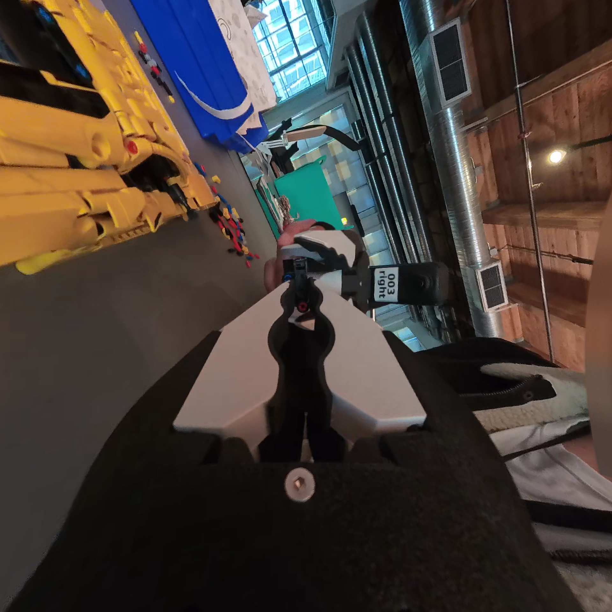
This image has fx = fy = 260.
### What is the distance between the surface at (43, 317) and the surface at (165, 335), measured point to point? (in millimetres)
69 millimetres.

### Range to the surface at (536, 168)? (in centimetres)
302.8 centimetres.

